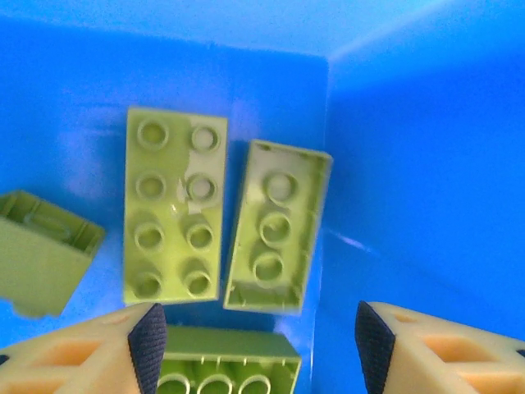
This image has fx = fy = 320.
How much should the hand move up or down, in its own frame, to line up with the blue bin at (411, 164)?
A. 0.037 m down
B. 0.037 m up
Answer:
B
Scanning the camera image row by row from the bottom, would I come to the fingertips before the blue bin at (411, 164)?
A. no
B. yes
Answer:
B
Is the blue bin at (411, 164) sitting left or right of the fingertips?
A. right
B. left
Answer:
A
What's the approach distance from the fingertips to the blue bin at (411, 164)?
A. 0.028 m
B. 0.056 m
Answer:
A
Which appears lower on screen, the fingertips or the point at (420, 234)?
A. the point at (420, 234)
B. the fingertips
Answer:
B
